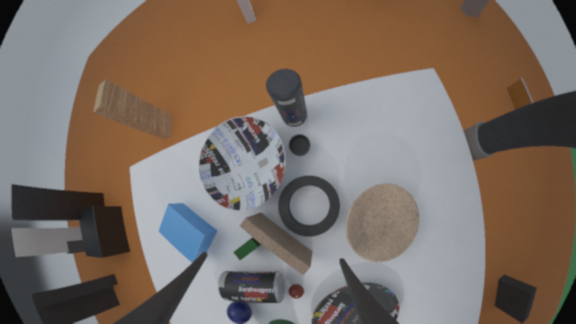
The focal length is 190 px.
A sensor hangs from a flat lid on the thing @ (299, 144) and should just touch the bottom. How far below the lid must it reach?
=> Approximately 1.6 centimetres
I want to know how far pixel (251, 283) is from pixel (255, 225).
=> Approximately 12.3 centimetres
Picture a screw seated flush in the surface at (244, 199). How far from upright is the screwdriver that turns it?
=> Approximately 45 degrees
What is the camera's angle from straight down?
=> Approximately 13 degrees
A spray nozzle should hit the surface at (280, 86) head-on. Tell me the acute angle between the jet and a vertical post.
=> Approximately 0 degrees
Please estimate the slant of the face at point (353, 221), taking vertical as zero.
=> Approximately 49 degrees
